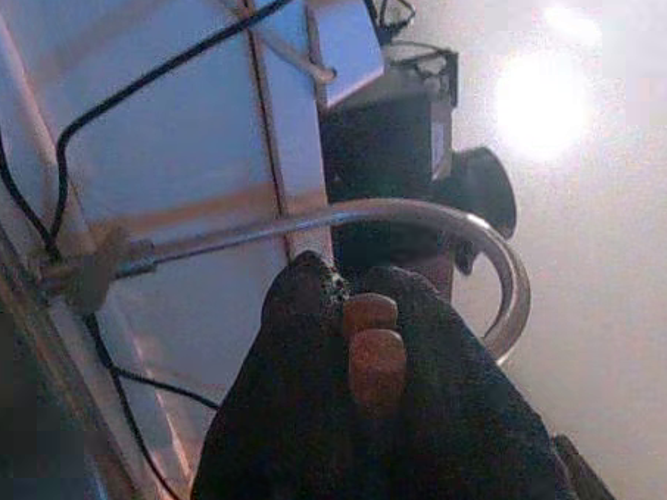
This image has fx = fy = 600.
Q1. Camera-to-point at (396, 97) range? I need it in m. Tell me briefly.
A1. Around 0.567 m.

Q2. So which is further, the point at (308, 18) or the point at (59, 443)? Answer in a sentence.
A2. It would be the point at (59, 443).

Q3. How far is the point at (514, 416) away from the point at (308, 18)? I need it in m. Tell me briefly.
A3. 0.375 m

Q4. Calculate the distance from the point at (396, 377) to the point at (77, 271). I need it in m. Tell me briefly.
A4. Close to 0.388 m.

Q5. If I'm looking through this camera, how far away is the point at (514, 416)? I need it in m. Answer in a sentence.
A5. It's 0.064 m away.

